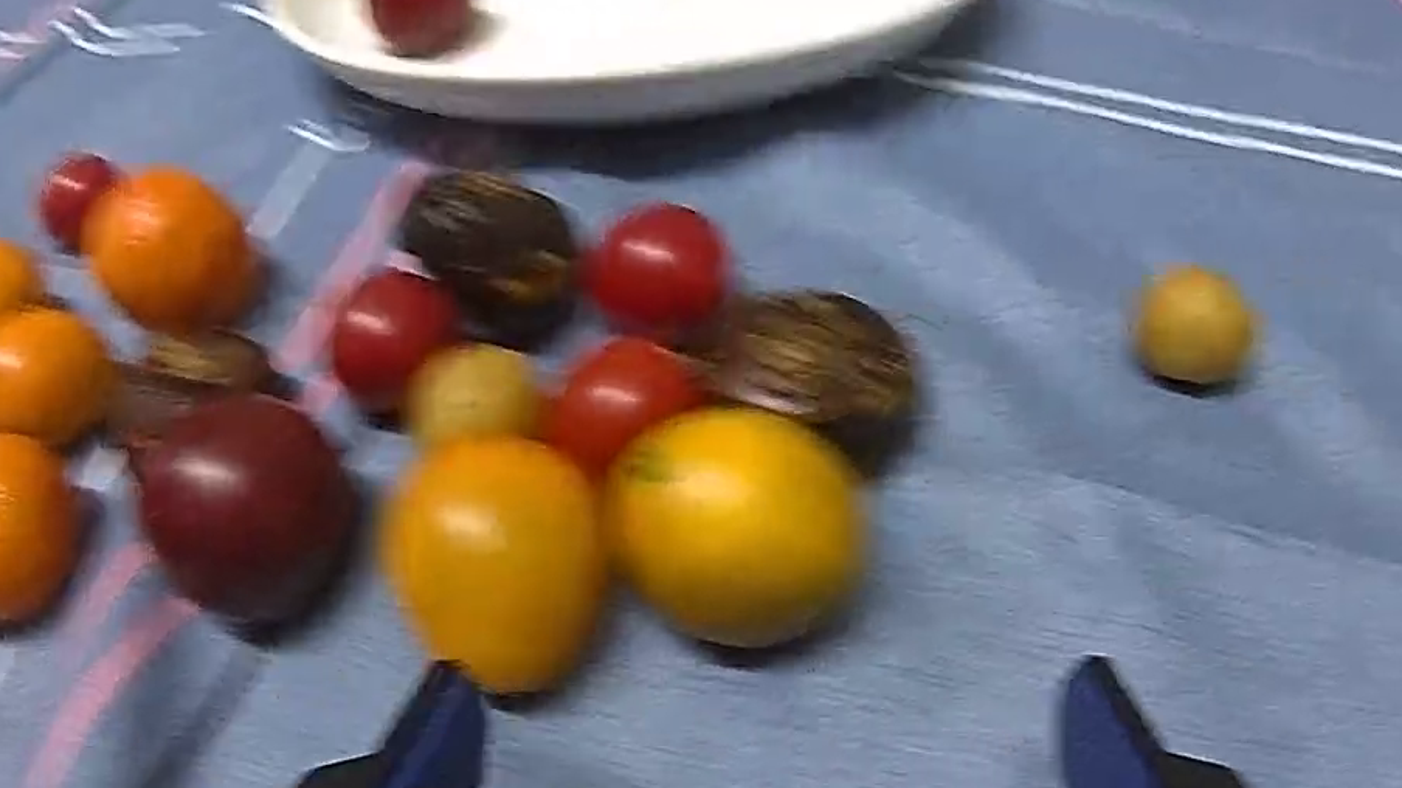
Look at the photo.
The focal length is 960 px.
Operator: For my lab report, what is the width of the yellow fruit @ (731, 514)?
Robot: 4cm
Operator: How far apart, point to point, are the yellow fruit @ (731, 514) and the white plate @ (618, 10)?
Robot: 23cm
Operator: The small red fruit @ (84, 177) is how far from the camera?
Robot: 23cm
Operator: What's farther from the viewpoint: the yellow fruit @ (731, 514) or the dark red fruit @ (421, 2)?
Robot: the dark red fruit
